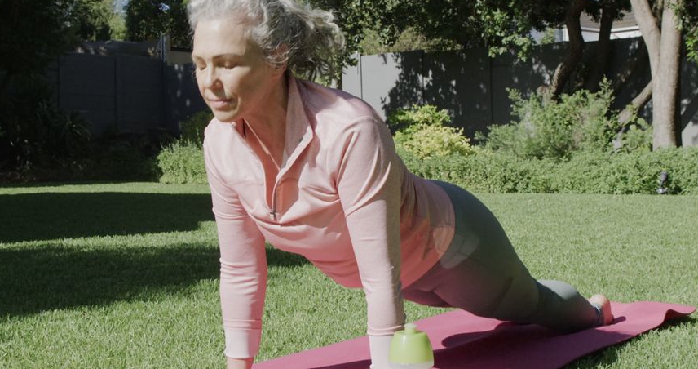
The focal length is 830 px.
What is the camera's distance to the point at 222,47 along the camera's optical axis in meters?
2.42

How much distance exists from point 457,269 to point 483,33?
15133 millimetres

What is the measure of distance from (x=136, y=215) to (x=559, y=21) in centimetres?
1116

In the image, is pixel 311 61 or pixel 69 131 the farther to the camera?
pixel 69 131

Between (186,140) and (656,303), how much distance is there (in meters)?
15.4

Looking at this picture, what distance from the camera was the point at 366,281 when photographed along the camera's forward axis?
2.52 metres

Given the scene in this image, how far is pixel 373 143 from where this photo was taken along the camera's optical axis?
2491 mm

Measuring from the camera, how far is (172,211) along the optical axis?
1102 centimetres

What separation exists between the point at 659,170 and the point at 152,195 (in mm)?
7860

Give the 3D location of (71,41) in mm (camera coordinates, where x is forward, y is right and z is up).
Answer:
(17640, -5898, 3040)

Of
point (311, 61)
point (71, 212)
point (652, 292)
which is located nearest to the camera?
point (311, 61)

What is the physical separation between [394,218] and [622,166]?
35.2 feet

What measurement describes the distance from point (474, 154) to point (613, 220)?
668 cm

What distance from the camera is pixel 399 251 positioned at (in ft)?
8.37

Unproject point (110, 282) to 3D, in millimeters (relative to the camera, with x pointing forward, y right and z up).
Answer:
(5828, -1673, -684)

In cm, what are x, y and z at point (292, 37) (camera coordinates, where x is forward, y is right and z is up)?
(253, -17, 45)

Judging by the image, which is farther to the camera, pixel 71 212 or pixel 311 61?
pixel 71 212

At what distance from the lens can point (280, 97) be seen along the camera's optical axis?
8.60 feet

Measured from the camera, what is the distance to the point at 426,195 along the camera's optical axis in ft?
9.62

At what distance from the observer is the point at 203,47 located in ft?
8.02

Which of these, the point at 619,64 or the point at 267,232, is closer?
the point at 267,232

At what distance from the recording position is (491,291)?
3.17 meters

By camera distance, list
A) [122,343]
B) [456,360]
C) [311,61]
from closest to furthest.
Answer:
[311,61] → [456,360] → [122,343]
